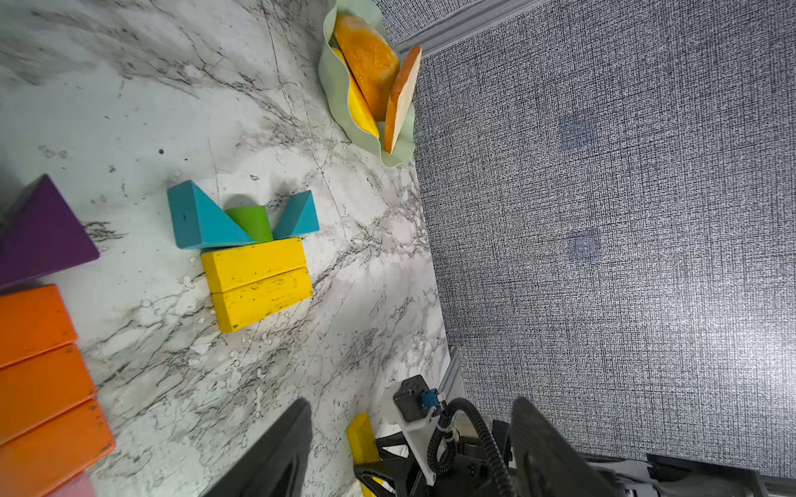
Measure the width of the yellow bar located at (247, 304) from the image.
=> 29 mm
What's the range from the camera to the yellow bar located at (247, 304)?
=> 222 mm
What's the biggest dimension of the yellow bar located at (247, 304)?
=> 86 mm
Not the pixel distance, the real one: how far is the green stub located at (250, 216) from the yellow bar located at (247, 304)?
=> 68 mm
